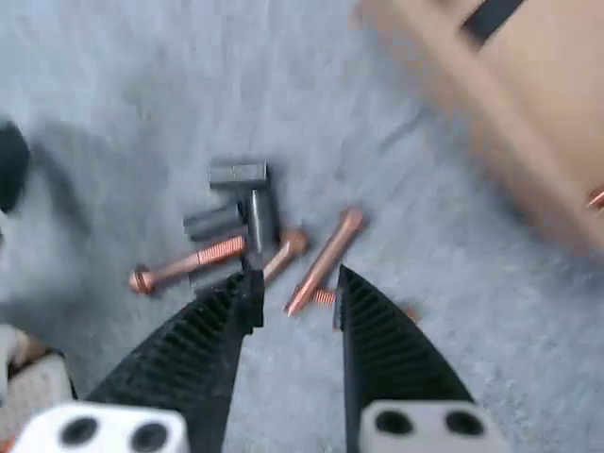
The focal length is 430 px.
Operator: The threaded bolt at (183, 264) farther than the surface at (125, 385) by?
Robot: It's 6.8 in farther away.
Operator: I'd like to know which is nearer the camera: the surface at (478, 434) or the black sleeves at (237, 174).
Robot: The surface at (478, 434), by the look of it.
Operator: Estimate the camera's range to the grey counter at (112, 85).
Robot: Looks like 9.9 in.
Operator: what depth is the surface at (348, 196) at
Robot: Maybe 10.2 in.
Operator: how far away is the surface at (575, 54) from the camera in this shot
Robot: Close to 9.0 in.
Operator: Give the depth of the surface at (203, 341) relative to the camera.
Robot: I'd say 4.0 in.
